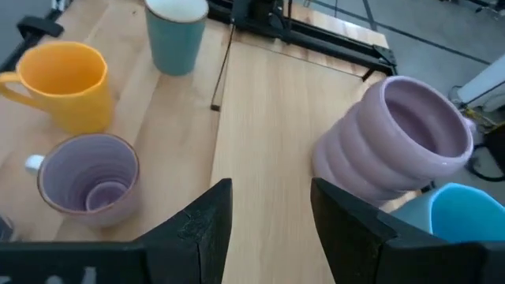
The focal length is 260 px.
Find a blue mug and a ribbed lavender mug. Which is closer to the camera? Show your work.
Blue mug: pixel (176, 18), depth ≈ 36.6 cm
Ribbed lavender mug: pixel (87, 172), depth ≈ 29.2 cm
Depths: 29.2 < 36.6
Closer to the camera: ribbed lavender mug
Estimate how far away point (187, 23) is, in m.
0.372
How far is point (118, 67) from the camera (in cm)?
43.5
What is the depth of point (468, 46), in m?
3.019
